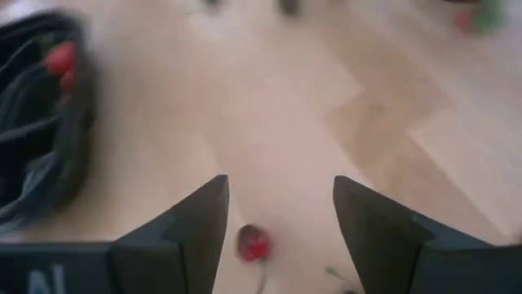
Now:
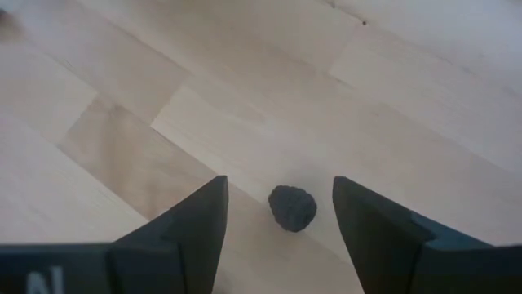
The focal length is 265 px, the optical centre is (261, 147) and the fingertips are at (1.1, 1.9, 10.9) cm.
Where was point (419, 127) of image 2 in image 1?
out of view
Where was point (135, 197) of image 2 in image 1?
[377, 178]
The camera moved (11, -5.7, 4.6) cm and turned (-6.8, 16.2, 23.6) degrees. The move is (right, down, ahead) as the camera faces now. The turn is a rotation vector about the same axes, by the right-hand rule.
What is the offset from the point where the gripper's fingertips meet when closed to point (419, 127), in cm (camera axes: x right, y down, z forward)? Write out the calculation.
Same point in image 1: out of view, so can't triangulate
Depth ≈ 16.2 cm
Right of the camera = (x - centre x) * depth / focal length = (419 - 261) * 16.2 / 265 = 9.7 cm
Down from the camera = (y - centre y) * depth / focal length = (127 - 147) * 16.2 / 265 = -1.2 cm
Offset = (right, down, depth) - fingertips = (9.7, -1.2, 16.2) - (1.1, 1.9, 10.9) = (8.6, -3.1, 5.3) cm
If I closed now, would that point be between the fingertips? no
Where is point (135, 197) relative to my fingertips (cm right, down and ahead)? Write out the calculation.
Same point in image 1: (377, 178)
Lens distortion: small
With the camera's turn undone = (377, 178) rotated by (6.8, -16.2, -23.6) degrees = (294, 115)
Disparity in x = 294 - 135 = 159 px
Pixels from centre = 294 - 261 = 33 px
Depth = (focal length * move right - pixels from centre * move ahead) / disparity = (265 * 11 - 33 * 4.6) / 159 = (2915 - 151.8) / 159 = 2763.2 / 159 = 17.4 cm
Right of the camera = (x - centre x) * depth / focal length = (135 - 261) * 17.4 / 265 = -8.3 cm
Down from the camera = (y - centre y) * depth / focal length = (197 - 147) * 17.4 / 265 = 3.3 cm
Offset = (right, down, depth) - fingertips = (-8.3, 3.3, 17.4) - (1.1, 1.9, 10.9) = (-9.4, 1.4, 6.5) cm
If I closed now, would that point be between the fingertips? no
